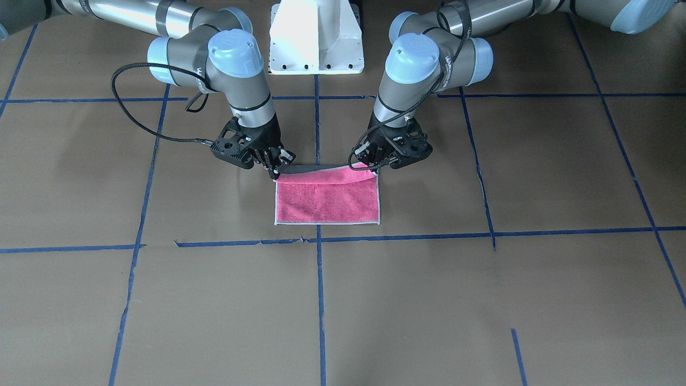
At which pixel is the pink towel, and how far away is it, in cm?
(347, 195), 88.2 cm
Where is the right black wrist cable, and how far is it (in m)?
(202, 76), 0.594 m
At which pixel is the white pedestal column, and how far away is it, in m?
(307, 36), 1.005 m
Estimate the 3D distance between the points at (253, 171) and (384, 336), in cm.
48.0
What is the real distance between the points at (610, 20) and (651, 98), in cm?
50.5
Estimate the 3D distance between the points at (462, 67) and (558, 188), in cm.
49.5
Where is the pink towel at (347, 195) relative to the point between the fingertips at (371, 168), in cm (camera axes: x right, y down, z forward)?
-5.7, 6.3, 2.5
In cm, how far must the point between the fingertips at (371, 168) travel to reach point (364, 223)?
13.0
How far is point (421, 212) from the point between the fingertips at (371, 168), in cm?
15.9
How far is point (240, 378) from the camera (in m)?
0.718
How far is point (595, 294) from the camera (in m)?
0.812
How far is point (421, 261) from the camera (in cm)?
82.3
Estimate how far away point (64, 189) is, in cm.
85.5
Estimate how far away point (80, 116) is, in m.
0.942
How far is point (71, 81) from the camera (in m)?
0.981
